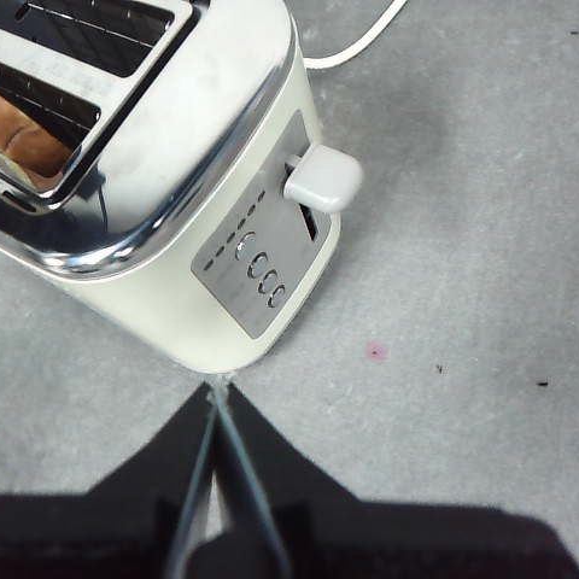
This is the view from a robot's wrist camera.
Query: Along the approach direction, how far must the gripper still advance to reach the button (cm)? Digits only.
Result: 12.4
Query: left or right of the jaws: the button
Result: right
